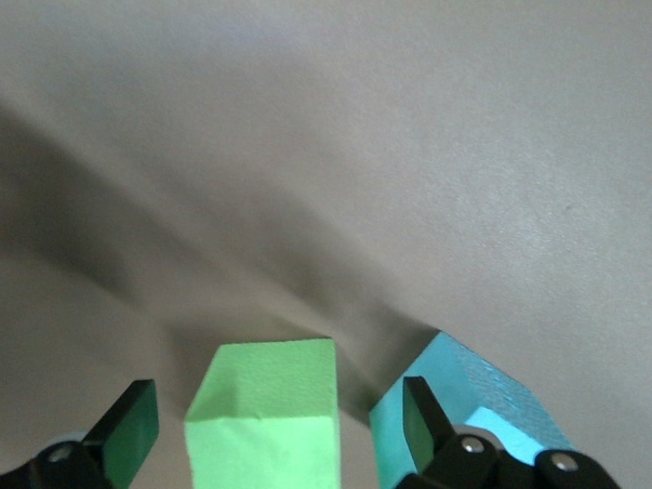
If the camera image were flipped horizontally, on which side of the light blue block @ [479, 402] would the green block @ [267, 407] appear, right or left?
right
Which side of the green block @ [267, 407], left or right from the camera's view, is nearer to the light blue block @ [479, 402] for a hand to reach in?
right
